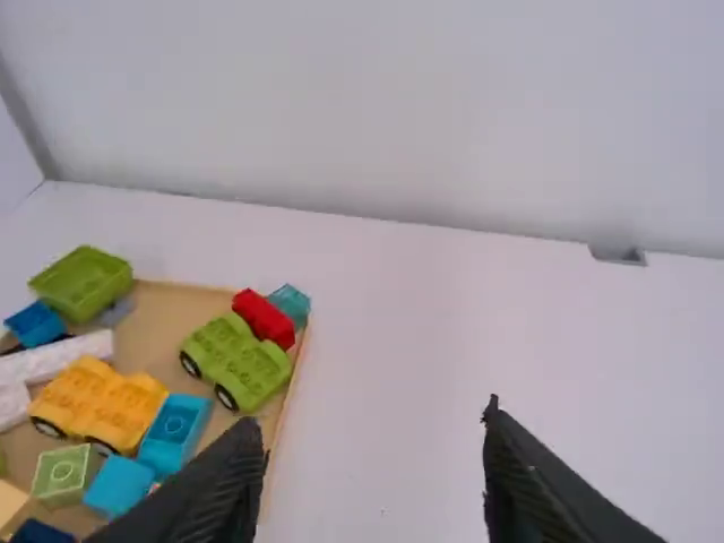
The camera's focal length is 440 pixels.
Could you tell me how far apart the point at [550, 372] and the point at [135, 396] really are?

About 14.3 in, straight-line.

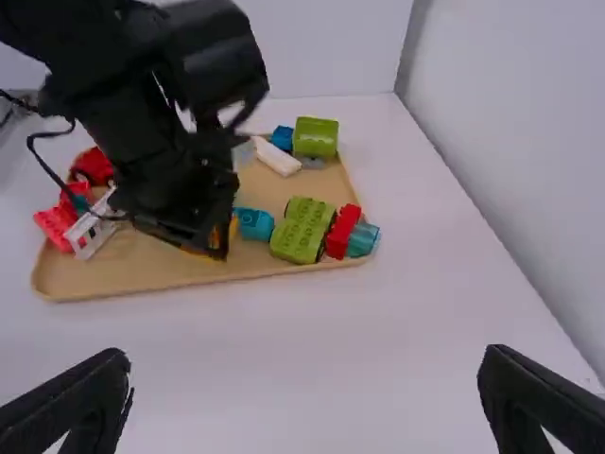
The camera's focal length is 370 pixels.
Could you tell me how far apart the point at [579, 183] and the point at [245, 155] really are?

About 13.7 in, straight-line.

